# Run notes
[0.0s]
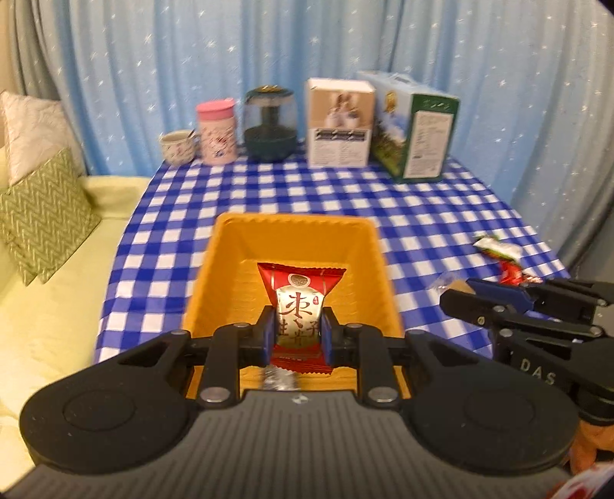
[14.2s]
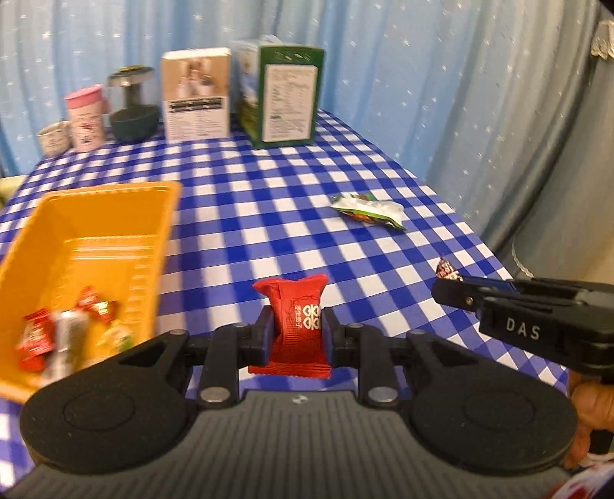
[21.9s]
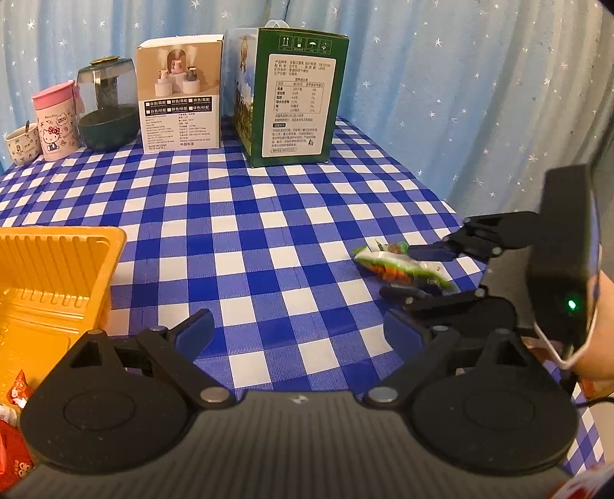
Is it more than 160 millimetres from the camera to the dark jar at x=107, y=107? Yep.
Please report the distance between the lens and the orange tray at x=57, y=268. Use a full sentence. The orange tray at x=57, y=268 appears at a camera distance of 193 millimetres.
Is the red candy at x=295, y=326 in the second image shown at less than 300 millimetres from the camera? Yep.
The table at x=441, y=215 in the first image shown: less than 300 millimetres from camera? Nope.
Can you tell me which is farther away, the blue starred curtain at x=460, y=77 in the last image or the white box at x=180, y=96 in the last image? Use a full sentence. Looking at the blue starred curtain at x=460, y=77 in the last image and the white box at x=180, y=96 in the last image, the one further back is the blue starred curtain.
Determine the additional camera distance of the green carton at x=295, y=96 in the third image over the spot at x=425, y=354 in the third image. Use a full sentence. Seen from the camera, the green carton at x=295, y=96 in the third image lies further off than the spot at x=425, y=354 in the third image by about 278 millimetres.
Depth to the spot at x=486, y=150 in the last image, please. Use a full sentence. In camera coordinates, the spot at x=486, y=150 in the last image has a depth of 753 millimetres.
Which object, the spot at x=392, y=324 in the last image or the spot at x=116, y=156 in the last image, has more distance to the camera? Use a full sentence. Of the pair the spot at x=392, y=324 in the last image and the spot at x=116, y=156 in the last image, the one farther out is the spot at x=116, y=156 in the last image.
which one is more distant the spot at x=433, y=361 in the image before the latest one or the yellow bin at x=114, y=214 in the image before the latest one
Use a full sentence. Depth comparison of the spot at x=433, y=361 in the image before the latest one and the yellow bin at x=114, y=214 in the image before the latest one: the farther is the yellow bin at x=114, y=214 in the image before the latest one.
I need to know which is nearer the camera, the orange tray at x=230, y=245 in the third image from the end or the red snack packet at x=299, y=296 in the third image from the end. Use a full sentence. When the orange tray at x=230, y=245 in the third image from the end and the red snack packet at x=299, y=296 in the third image from the end are compared by distance to the camera, the closer is the red snack packet.
